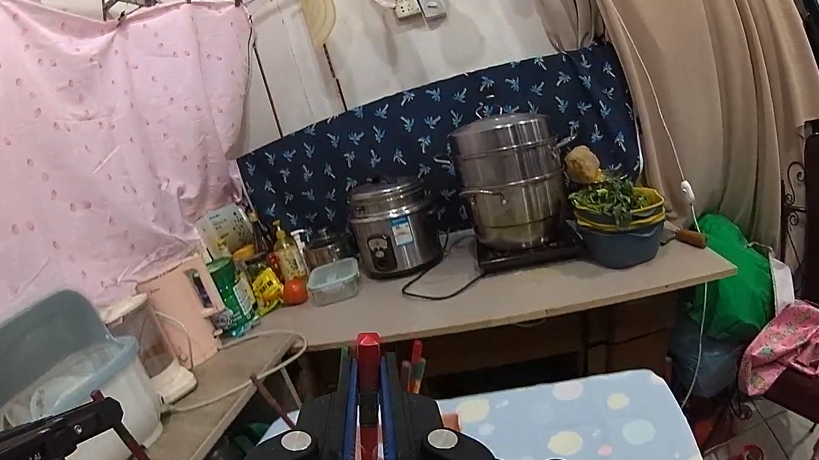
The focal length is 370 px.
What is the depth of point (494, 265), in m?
0.893
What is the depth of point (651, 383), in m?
0.422
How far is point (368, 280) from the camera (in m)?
1.123
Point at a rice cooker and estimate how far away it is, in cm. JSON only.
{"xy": [392, 215], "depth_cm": 99.7}
